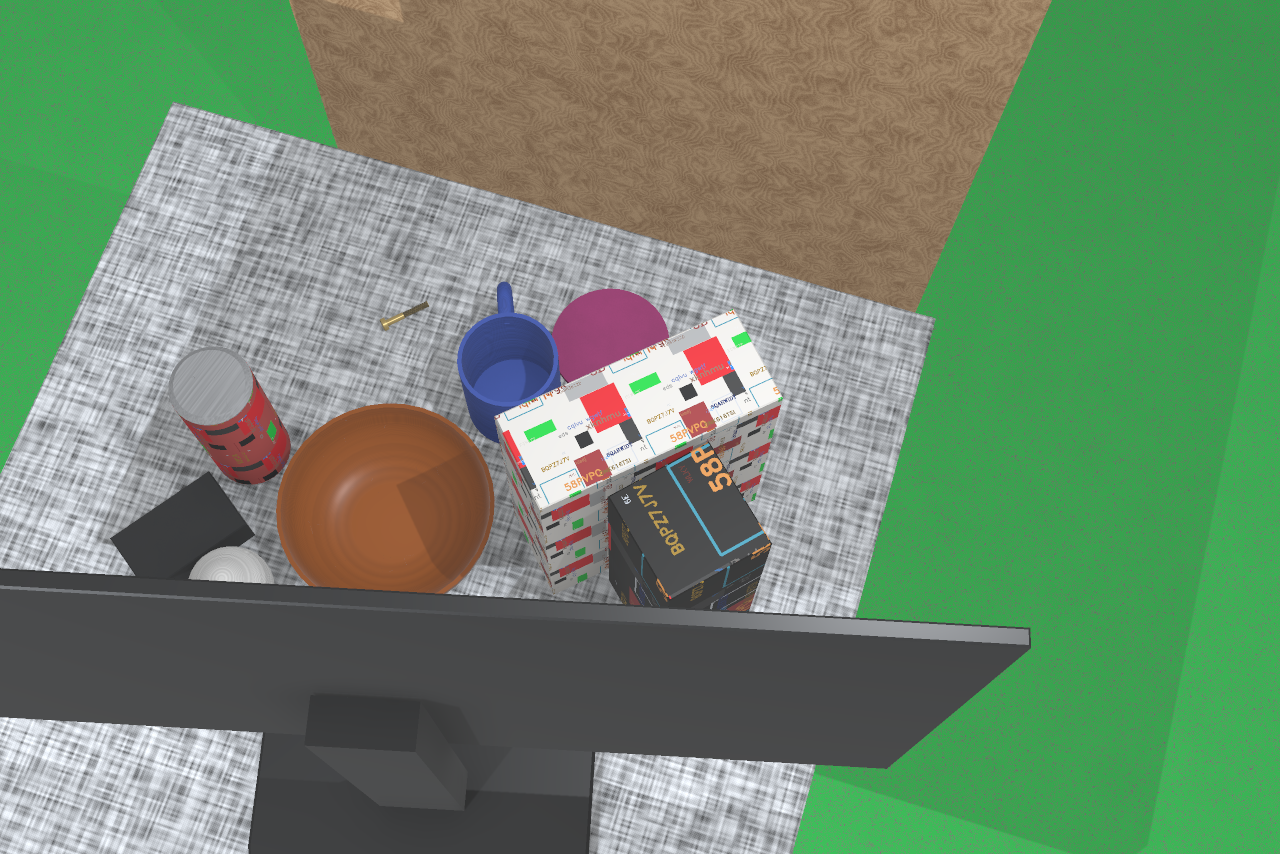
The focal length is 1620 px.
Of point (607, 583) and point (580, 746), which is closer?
point (580, 746)

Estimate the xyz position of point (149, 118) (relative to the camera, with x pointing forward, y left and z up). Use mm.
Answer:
(2029, 616, 387)

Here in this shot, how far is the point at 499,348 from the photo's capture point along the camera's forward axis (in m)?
1.138

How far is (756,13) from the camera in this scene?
1238 mm

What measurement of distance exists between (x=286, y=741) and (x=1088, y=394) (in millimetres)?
1177

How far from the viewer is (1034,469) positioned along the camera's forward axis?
74.43 inches

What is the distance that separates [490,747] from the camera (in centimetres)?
106.5

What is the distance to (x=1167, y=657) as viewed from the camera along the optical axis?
1819 millimetres

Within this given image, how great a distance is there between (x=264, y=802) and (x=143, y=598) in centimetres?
46.7

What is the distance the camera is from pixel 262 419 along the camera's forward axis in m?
1.053

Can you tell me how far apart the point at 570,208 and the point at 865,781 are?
699mm

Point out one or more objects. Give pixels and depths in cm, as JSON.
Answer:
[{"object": "bolt", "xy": [402, 315], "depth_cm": 116.9}, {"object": "mug", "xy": [505, 363], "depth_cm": 116.1}]

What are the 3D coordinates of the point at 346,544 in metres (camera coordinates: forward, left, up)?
(1.115, 0.203, -0.081)

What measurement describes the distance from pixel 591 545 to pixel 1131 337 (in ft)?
3.670

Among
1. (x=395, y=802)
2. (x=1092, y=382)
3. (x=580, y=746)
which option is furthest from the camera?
(x=1092, y=382)

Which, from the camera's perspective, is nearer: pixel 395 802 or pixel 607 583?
pixel 395 802

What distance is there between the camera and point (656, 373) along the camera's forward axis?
94.3cm

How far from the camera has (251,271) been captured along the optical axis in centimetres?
118.7
